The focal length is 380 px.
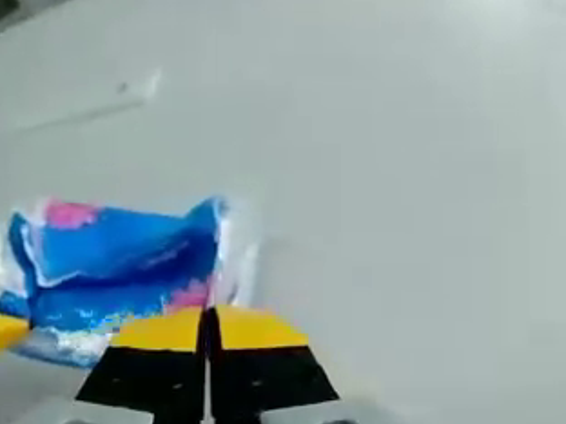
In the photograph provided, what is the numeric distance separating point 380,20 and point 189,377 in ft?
1.191

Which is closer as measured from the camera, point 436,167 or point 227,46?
point 436,167

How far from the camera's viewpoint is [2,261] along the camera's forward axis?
0.469 feet

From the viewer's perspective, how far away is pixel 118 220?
6.64 inches

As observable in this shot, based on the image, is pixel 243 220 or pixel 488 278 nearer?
pixel 488 278

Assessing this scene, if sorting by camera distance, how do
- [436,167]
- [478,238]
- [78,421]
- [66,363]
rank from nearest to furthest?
1. [78,421]
2. [66,363]
3. [478,238]
4. [436,167]

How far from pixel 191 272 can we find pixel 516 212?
0.177 m

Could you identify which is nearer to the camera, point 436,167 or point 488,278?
point 488,278

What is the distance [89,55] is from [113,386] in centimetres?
53.1

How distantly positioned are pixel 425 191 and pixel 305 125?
103mm

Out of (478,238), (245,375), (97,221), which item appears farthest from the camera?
(478,238)

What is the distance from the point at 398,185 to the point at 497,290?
8.9 cm

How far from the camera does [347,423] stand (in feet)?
0.211

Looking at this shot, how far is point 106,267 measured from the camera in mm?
156

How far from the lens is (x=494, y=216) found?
19.7cm

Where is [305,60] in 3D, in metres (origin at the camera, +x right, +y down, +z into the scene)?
(0.024, -0.134, 0.327)

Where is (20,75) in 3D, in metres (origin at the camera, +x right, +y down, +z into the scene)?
(-0.439, -0.219, 0.507)

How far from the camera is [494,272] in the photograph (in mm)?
179

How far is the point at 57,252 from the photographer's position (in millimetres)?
154

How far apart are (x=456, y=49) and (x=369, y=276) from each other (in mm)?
216

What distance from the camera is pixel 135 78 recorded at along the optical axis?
0.382m

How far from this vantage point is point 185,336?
9.4 centimetres

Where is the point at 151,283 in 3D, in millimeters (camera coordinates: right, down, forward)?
(-54, 32, 155)
